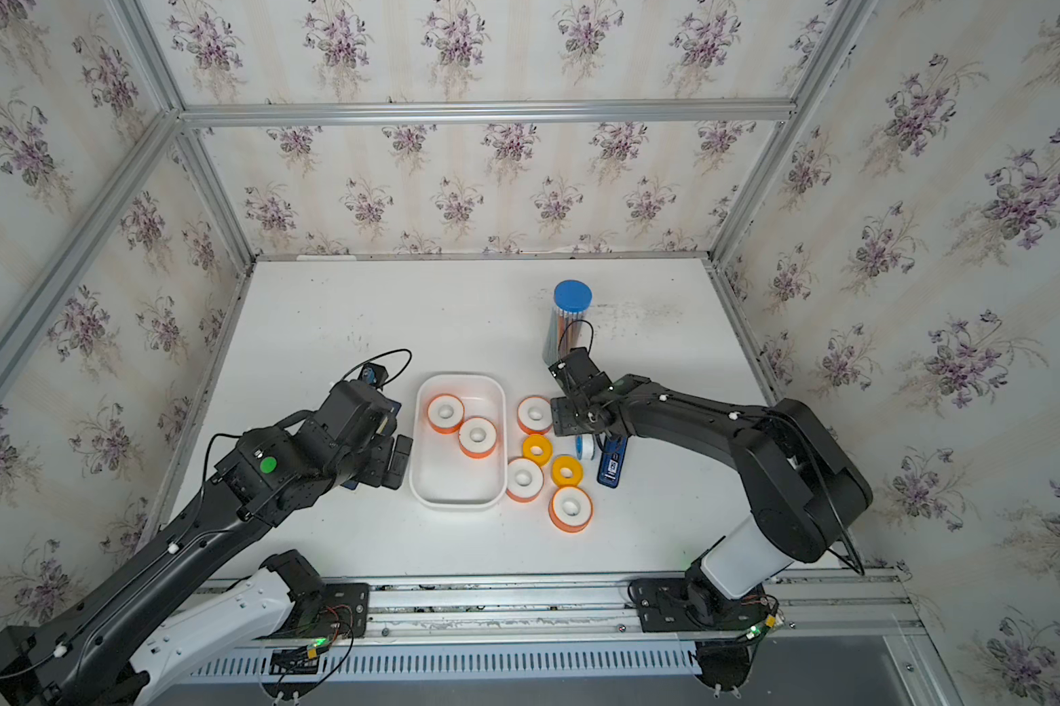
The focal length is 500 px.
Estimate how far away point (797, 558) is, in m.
0.472
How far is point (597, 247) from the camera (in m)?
1.272
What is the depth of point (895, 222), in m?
0.808
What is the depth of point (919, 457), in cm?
76.4
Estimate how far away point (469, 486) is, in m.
0.871
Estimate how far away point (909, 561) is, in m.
0.776
